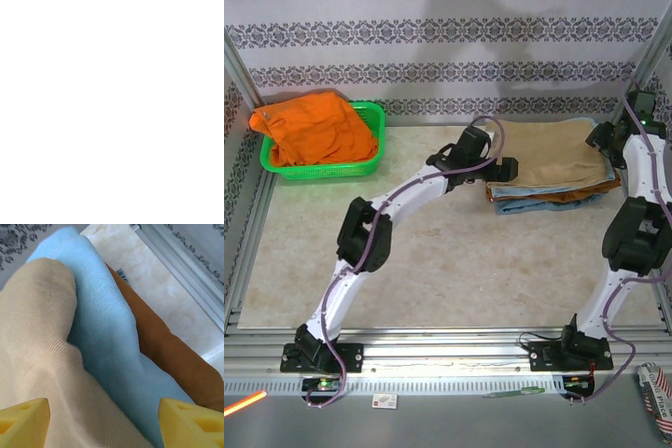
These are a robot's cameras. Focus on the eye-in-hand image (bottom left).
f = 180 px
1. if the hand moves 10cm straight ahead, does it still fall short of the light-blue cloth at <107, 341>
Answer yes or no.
No
